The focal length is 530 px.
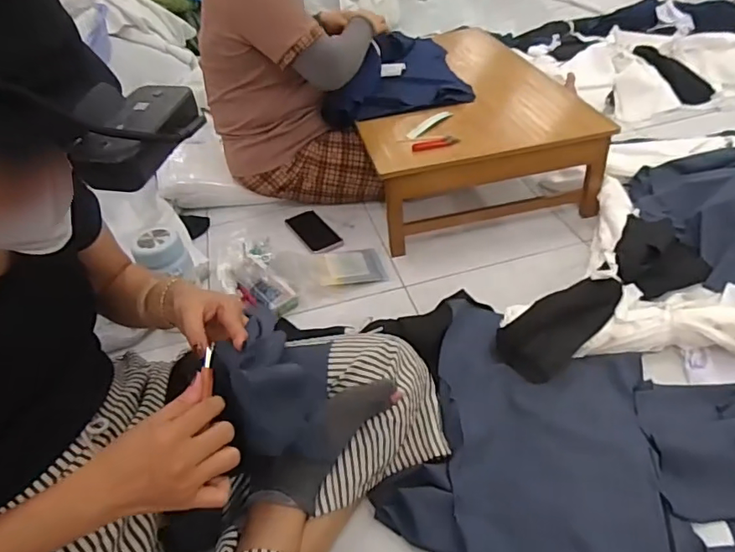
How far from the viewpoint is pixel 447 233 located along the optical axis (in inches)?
48.62

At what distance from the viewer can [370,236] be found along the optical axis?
47.44 inches

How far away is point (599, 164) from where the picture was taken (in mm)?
1111

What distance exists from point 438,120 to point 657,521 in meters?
0.855

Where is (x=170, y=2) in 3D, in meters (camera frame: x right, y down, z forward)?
(-0.851, -1.180, 2.241)

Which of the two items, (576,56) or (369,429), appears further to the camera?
(576,56)

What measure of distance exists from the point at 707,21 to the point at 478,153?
1.313 meters

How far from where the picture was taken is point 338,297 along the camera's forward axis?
42.70 inches

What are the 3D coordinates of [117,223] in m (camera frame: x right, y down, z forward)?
(-0.606, -0.127, 1.261)

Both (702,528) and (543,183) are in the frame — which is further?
(543,183)

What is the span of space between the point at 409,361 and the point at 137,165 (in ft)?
1.683

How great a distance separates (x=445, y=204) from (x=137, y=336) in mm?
733

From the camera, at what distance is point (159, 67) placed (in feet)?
6.089

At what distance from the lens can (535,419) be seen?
773 mm

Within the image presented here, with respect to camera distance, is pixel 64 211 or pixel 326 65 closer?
pixel 64 211

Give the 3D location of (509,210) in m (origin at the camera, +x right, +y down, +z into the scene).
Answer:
(0.337, -0.158, 1.266)

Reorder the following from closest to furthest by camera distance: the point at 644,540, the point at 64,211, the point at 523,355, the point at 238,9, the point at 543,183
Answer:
1. the point at 64,211
2. the point at 644,540
3. the point at 523,355
4. the point at 238,9
5. the point at 543,183

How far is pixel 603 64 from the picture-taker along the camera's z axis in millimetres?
1537

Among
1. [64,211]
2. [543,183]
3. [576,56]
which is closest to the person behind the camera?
[64,211]

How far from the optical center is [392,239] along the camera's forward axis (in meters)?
1.125

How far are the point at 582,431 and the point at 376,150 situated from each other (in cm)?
63.5

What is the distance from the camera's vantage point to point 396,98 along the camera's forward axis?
4.110ft

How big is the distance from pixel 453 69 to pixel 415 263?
0.611 metres
